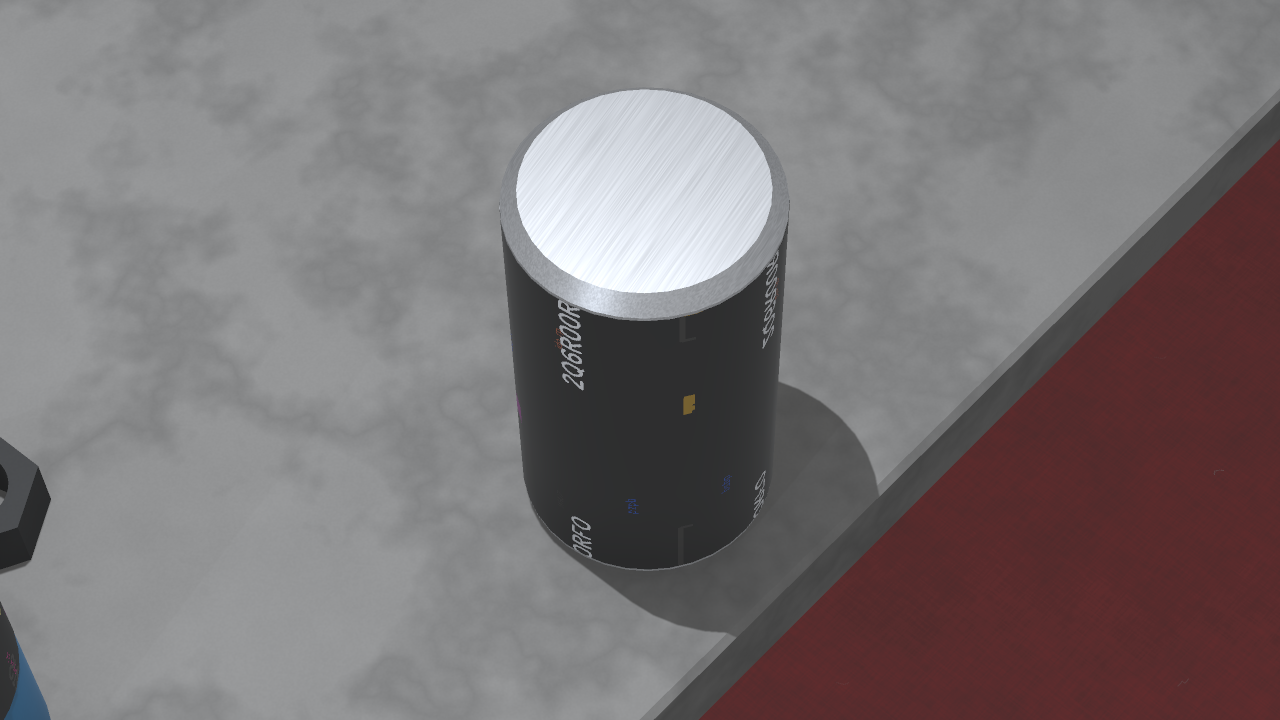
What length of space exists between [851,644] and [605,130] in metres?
1.051

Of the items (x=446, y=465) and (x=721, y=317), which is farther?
(x=446, y=465)

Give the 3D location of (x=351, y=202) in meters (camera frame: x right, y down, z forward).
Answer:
(-0.082, -0.045, 0.734)

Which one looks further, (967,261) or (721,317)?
(967,261)

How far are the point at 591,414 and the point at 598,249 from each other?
0.161ft

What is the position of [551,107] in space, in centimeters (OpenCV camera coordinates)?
(-2.6, -7.4, 75.2)

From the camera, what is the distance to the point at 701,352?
0.583 meters

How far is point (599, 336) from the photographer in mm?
575

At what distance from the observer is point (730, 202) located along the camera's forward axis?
0.579 m

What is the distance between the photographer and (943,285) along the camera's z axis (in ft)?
2.348

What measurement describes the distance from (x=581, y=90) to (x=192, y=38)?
11.8 centimetres

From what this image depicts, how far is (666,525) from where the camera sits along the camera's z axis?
25.31 inches

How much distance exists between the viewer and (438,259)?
28.44 inches

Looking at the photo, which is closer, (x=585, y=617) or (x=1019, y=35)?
(x=585, y=617)

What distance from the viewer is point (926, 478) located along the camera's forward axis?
0.704 meters

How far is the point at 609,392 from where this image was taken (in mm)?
594

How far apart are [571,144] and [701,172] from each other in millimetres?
31

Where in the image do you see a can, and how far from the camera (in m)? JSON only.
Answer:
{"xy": [646, 322], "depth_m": 0.568}
